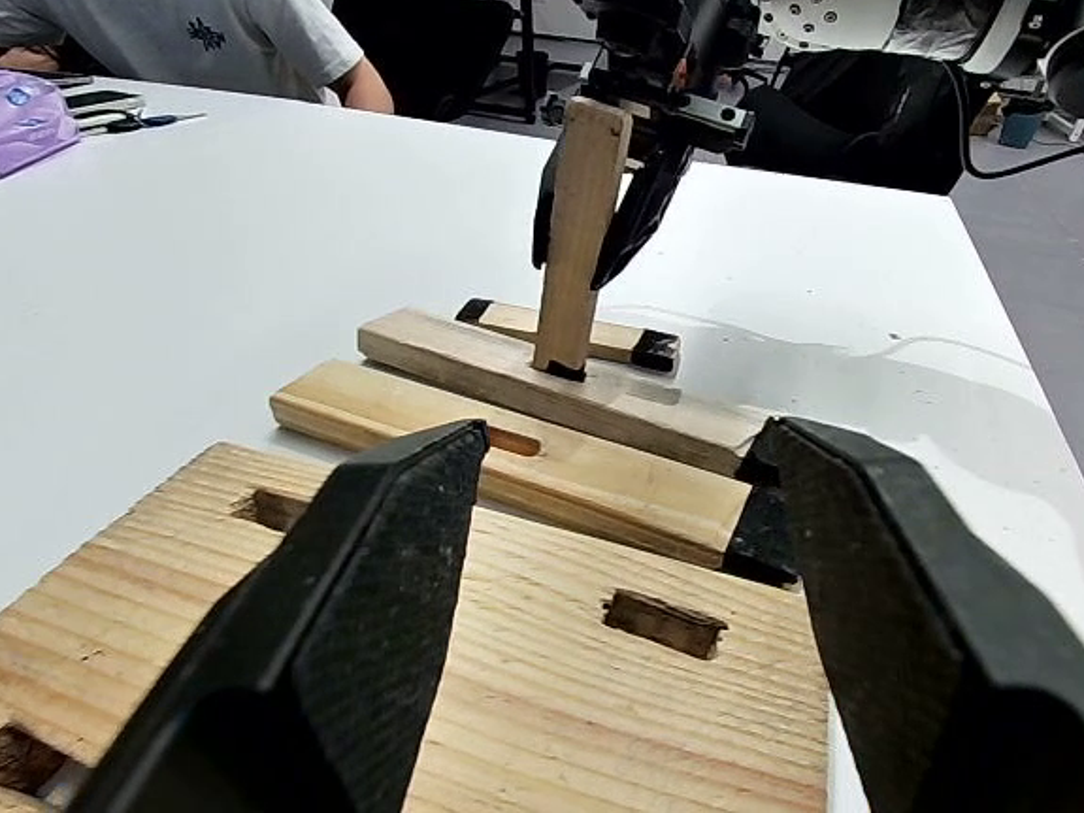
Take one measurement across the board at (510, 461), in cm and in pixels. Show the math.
Real span ≈ 20.7 cm
Opposite edges: (281, 390), (733, 530)
Span in pixels = √((733 − 281)² + (530 − 390)²) = 473 px
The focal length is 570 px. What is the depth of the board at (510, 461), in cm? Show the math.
Distance from the camera = focal length × real span ÷ span in pixels = 570 × 20.7 ÷ 473 = 24.9 cm
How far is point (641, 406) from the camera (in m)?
0.269
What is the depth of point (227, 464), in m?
0.217
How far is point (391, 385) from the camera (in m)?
0.265
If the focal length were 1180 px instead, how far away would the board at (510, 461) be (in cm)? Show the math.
Distance from the camera = focal length × real span ÷ span in pixels = 1180 × 20.7 ÷ 473 = 51.6 cm
